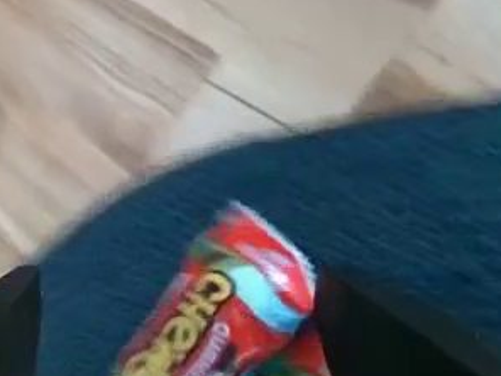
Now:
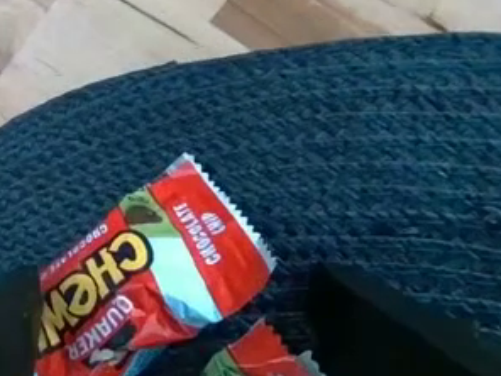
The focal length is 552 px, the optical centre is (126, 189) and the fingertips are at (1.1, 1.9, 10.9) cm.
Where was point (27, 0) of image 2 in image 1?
[161, 108]
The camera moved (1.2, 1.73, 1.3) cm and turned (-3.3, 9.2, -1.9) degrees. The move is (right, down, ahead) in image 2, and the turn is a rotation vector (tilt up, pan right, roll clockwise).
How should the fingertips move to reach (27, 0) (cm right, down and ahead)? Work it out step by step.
In image 1: (161, 108)
Lens distortion: small
Without the rotation = (161, 108) rotated by (3.3, -9.2, 1.9) degrees = (75, 75)
Parallax in y = 75 - 0 = 75 px
Pixels from centre = 75 - 189 = -114 px
Depth = (focal length * move down - pixels from centre * move ahead) / parallax = (552 * 1.73 - (-114) * 1.3) / 75 = (954.96 - (-148.2)) / 75 = 1103.16 / 75 = 14.7 cm
Right of the camera = (x - centre x) * depth / focal length = (27 - 126) * 14.7 / 552 = -2.6 cm
Down from the camera = (y - centre y) * depth / focal length = (0 - 189) * 14.7 / 552 = -5.0 cm
From the fingertips = (right, down, depth) - fingertips = (-2.6, -5.0, 14.7) - (1.1, 1.9, 10.9) = (-3.7, -6.9, 3.8) cm
Would closing now pinch that exact spot? no
